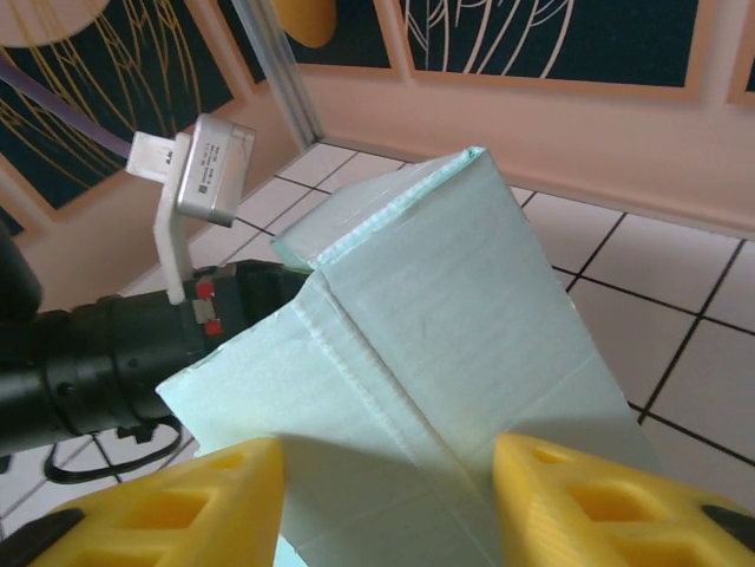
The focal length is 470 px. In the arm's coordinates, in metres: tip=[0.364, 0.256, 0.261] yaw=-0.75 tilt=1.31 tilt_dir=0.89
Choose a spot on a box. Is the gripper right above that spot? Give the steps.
Box: pixel (437, 332)
Spot straight below the gripper: (387, 460)
Gap right in the picture: about 0.015 m
Gap up in the picture: about 0.014 m
Picture right, in the arm's axes = (cos(yaw), sin(yaw)) = (cos(-0.75), sin(-0.75)) = (0.732, -0.682)
Picture up, in the arm's axes = (-sin(yaw), cos(yaw)) = (0.682, 0.732)
Move = gap right * picture right + gap up * picture up = 0.015 * (0.732, -0.682) + 0.014 * (0.682, 0.732) = (0.021, 0.000) m
New position = tip + move = (0.364, 0.256) + (0.021, 0.000) = (0.385, 0.256) m
Distance to move = sqrt(0.021^2 + 0.000^2) = 0.021 m
Lined up (within 0.02 m)? 0.021 >= 0.02, so no
